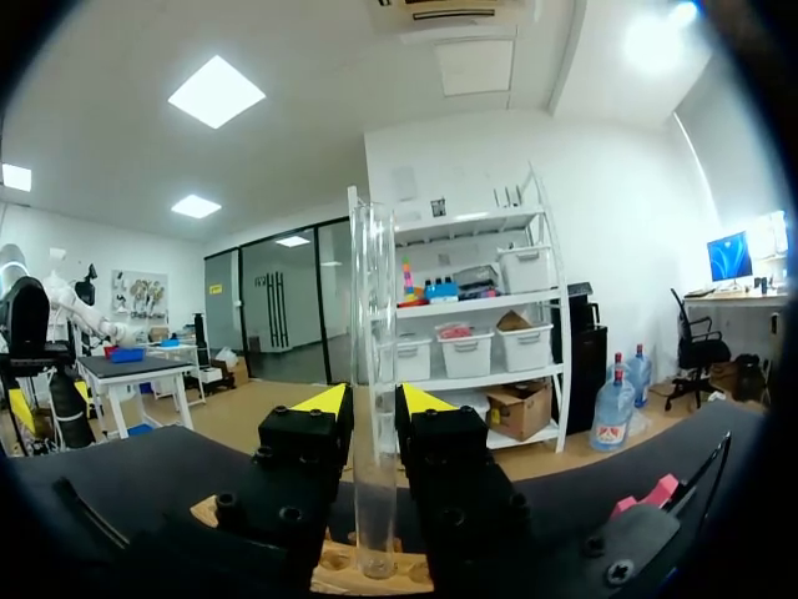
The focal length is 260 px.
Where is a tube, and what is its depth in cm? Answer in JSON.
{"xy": [372, 313], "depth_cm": 9.3}
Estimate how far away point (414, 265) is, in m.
1.924
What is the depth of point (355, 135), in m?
2.177
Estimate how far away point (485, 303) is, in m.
1.295
